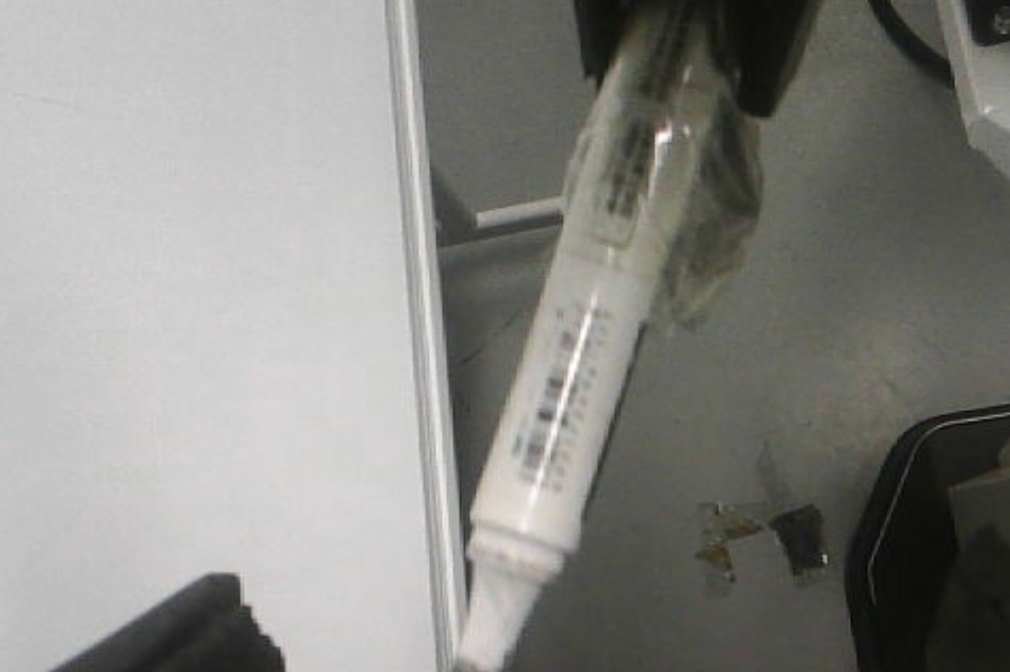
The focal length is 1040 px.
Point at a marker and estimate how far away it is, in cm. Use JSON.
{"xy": [653, 115], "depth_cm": 14.3}
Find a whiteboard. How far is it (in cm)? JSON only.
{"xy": [186, 347], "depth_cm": 37.7}
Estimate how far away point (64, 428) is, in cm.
33.7
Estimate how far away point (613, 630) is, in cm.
109.9
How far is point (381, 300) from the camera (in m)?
0.454
